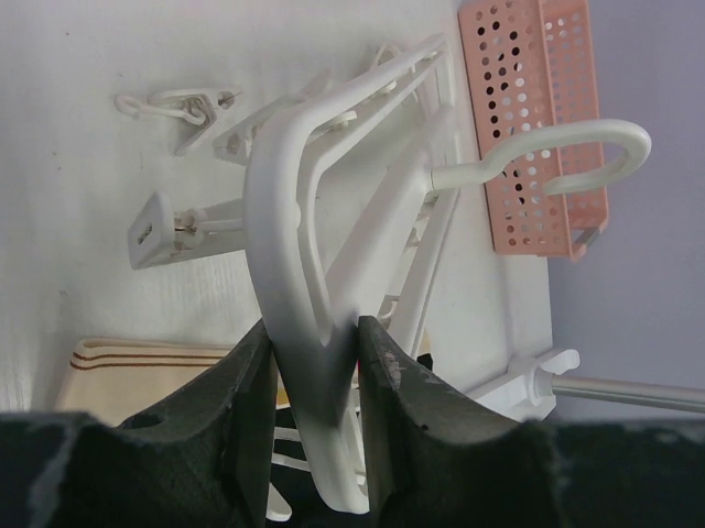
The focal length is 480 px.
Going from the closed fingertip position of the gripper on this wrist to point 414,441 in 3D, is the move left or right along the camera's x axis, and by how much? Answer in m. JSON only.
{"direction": "right", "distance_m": 0.019}

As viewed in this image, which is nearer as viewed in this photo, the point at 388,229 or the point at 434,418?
the point at 434,418

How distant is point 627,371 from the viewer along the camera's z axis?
716mm

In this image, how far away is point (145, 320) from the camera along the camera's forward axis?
21.5cm

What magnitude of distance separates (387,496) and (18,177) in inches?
7.12

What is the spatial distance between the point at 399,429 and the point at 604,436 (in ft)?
0.124

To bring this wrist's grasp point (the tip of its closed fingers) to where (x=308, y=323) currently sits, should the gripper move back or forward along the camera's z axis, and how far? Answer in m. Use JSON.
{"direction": "back", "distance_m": 0.032}

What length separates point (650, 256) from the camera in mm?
683

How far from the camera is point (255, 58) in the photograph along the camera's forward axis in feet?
0.903

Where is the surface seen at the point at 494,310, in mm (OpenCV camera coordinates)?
(158, 53, 544)

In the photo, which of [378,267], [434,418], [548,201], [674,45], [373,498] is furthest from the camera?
[674,45]

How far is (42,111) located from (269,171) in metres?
0.135

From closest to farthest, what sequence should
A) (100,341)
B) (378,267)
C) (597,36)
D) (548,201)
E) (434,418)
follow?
1. (434,418)
2. (378,267)
3. (100,341)
4. (548,201)
5. (597,36)

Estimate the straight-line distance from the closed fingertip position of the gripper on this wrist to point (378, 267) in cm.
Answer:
3.3

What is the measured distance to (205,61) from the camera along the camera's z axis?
0.247 metres

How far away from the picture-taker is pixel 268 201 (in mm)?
107

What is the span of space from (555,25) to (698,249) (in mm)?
348

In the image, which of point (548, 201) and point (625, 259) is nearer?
point (548, 201)

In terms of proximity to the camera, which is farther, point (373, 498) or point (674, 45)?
point (674, 45)

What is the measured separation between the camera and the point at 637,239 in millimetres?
689

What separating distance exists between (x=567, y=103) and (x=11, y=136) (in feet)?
2.092

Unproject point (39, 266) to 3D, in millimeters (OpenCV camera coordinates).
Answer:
(-124, 1, 179)

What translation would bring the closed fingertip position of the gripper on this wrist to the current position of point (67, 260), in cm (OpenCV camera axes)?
(-10.6, -2.1, 3.9)

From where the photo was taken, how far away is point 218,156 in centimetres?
25.1

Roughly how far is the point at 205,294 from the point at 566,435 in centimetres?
22.7

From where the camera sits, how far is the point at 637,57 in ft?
2.181

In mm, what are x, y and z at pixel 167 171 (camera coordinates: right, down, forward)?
(-90, -45, 227)
